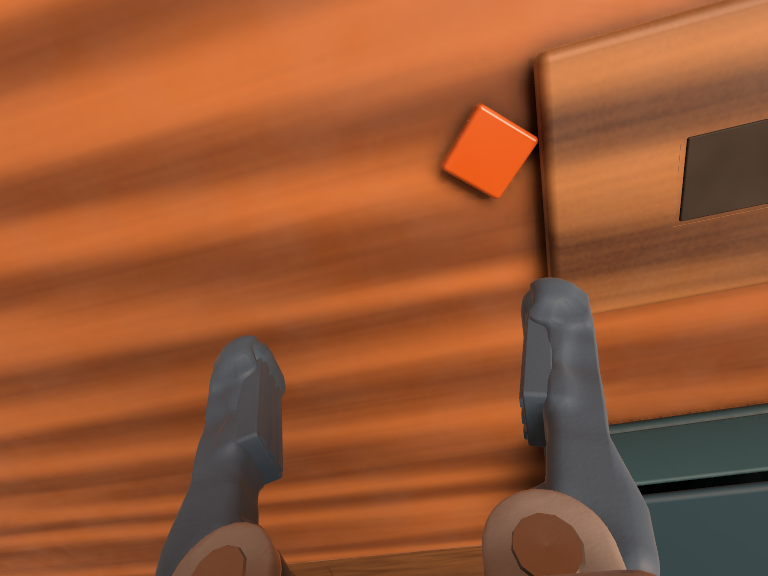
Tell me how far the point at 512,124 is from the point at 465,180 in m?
0.028

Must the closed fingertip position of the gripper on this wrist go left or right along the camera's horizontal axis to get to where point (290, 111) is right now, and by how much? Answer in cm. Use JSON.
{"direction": "left", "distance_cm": 4.2}

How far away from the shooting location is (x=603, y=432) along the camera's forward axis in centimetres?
7.1

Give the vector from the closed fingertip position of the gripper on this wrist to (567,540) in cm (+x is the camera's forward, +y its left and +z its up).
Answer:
(-6.7, -2.2, -2.0)

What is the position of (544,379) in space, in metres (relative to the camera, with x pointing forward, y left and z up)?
(0.083, -0.032, -0.019)

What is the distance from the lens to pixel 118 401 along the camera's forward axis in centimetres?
25.8

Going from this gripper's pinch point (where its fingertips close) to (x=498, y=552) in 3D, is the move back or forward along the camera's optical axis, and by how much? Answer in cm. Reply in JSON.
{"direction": "back", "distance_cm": 6.5}

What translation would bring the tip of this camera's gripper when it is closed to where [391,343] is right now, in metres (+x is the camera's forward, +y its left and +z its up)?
(0.105, -0.001, -0.016)

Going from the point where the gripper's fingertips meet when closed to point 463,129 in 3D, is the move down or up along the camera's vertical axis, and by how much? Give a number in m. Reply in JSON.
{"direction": "up", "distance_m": 0.079}

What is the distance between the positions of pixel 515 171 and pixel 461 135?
27mm

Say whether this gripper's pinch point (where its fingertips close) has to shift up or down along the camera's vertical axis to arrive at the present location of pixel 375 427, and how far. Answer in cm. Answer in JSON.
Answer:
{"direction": "down", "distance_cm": 7.4}

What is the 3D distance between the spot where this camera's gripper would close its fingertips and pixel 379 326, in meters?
0.100

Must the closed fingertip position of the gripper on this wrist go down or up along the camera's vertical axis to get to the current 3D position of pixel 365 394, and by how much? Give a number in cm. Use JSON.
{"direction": "down", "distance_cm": 5.0}

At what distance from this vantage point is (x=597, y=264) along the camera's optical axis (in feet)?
0.607

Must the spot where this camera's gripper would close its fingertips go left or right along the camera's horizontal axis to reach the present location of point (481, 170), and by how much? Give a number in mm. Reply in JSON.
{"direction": "right", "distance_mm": 37}

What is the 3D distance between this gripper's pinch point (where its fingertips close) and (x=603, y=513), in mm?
71

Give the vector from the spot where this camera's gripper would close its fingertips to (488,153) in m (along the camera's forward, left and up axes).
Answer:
(0.044, -0.039, 0.070)

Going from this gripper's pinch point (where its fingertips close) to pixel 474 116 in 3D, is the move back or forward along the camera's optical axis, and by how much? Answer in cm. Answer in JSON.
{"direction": "forward", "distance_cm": 3.8}

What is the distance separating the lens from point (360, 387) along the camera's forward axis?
9.61 inches

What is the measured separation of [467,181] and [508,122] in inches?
1.07
